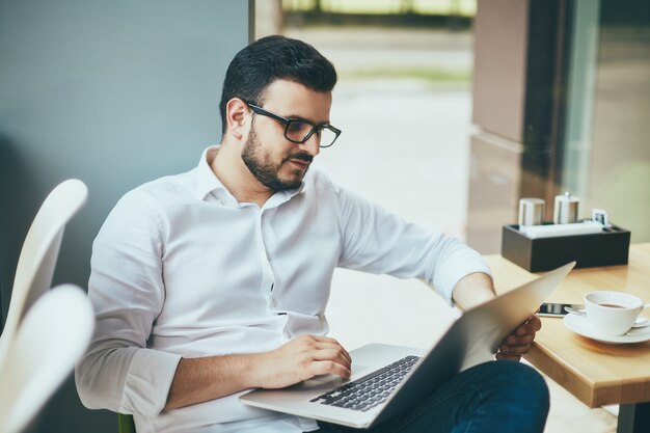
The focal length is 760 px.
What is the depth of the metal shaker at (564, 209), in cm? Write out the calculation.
Endpoints: (566, 191), (566, 224)
Real span ≈ 7.8 cm
Span in pixels = 224 − 191 = 33 px
Distance from the camera = focal length × real span ÷ span in pixels = 760 × 7.8 ÷ 33 = 179.6 cm
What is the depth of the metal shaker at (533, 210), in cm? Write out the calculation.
Endpoints: (530, 197), (530, 226)
Real span ≈ 6.7 cm
Span in pixels = 226 − 197 = 29 px
Distance from the camera = focal length × real span ÷ span in pixels = 760 × 6.7 ÷ 29 = 175.6 cm
